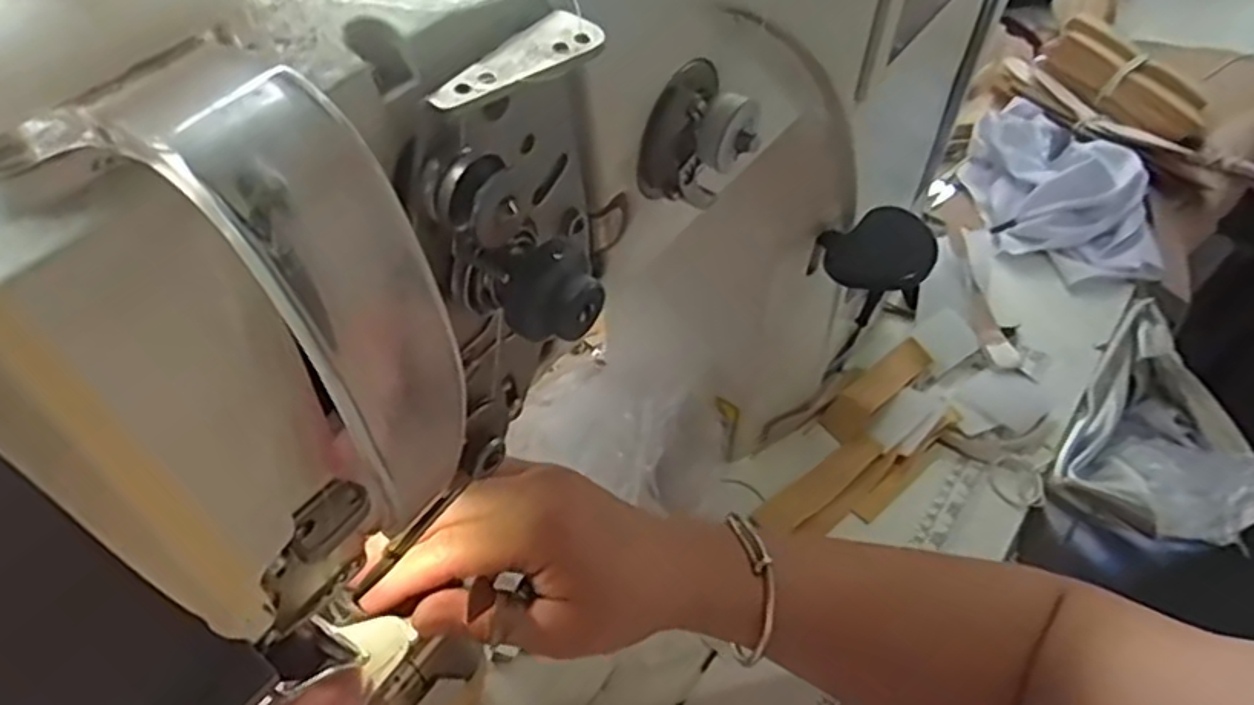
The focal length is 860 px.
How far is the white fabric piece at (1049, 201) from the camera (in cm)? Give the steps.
Edges: (959, 175), (1165, 272)
Physical size: about 19.0 cm
Size in pixels = sqrt((1165 - 959)^2 + (272 - 175)^2) = 228 px
Depth = focal length * physical size / size in pixels = 860 * 19.0 / 228 = 71.7 cm
